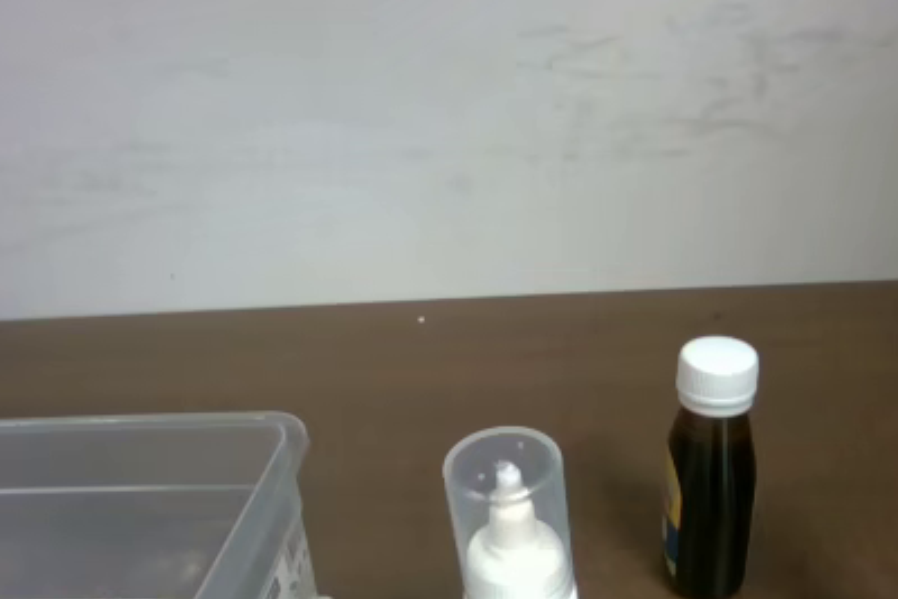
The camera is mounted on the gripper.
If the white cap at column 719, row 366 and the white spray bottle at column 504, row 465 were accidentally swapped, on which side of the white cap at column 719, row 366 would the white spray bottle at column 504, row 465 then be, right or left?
right
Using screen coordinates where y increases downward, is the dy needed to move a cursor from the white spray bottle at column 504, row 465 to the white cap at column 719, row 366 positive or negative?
negative
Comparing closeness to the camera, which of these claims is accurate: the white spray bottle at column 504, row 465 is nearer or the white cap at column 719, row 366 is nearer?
the white spray bottle is nearer
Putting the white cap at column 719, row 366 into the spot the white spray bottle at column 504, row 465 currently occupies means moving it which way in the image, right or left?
left
